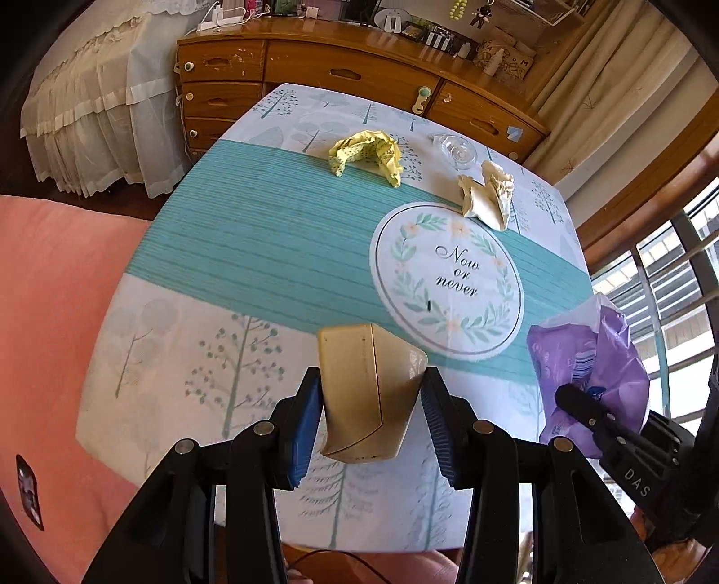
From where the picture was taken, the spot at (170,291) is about 213 mm away.
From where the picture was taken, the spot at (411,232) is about 310 mm away.
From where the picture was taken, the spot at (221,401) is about 193 mm away.
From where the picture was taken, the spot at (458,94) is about 545 mm away.
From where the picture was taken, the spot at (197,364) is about 198 mm away.
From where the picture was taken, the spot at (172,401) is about 179 mm away.
